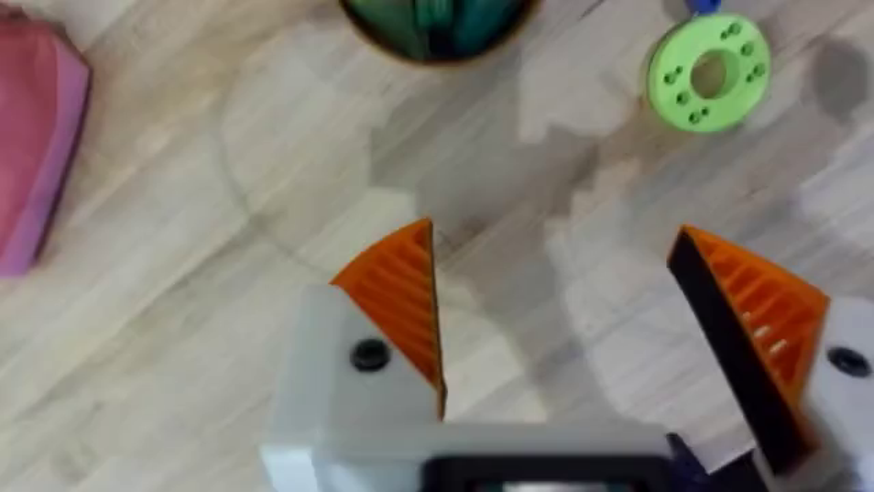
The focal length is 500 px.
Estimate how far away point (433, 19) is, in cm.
33.3
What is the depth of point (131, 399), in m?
0.46
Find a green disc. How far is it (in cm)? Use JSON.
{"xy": [720, 38], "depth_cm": 37.3}
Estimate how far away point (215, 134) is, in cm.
42.2
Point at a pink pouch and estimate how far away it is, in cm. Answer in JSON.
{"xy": [44, 69], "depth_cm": 36.3}
